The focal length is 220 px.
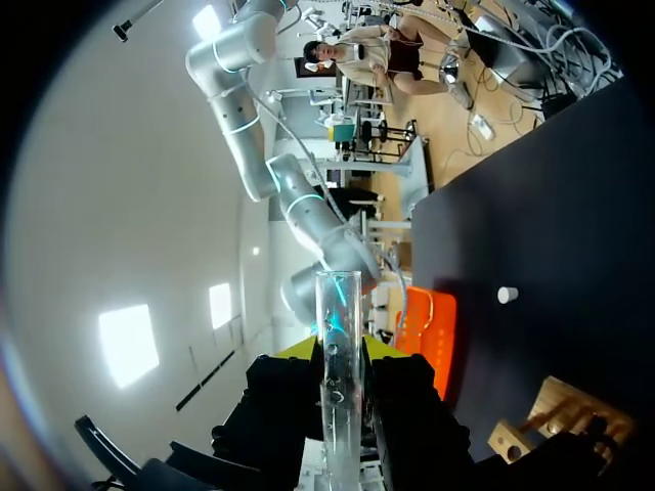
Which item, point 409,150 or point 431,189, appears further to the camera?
point 409,150

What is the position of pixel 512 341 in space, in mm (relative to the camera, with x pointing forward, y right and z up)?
(219, 247, -121)

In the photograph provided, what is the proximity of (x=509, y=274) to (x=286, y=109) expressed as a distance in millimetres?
6894

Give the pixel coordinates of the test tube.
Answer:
(338, 308)

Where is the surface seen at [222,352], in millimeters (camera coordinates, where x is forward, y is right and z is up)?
(2716, -1749, -1451)

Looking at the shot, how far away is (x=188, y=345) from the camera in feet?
6.293

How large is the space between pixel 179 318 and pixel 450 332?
2.504 meters

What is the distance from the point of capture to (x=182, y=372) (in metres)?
1.666

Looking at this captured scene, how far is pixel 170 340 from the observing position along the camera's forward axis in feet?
5.265

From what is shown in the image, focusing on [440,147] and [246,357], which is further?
[246,357]

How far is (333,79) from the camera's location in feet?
16.192

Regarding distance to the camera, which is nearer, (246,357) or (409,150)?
(409,150)

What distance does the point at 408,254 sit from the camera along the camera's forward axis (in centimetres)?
219.1

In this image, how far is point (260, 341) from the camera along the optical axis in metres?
4.309

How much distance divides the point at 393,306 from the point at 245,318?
259.0 cm

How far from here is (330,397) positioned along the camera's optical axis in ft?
0.349

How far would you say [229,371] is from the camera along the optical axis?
110.87 inches

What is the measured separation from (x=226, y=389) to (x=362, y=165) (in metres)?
3.664
